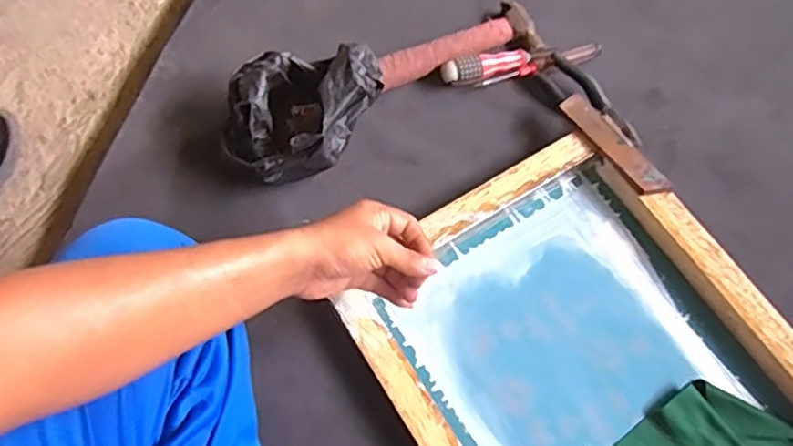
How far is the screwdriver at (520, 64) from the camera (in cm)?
78.9
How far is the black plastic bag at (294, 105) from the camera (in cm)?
71.5
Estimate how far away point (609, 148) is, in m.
0.715
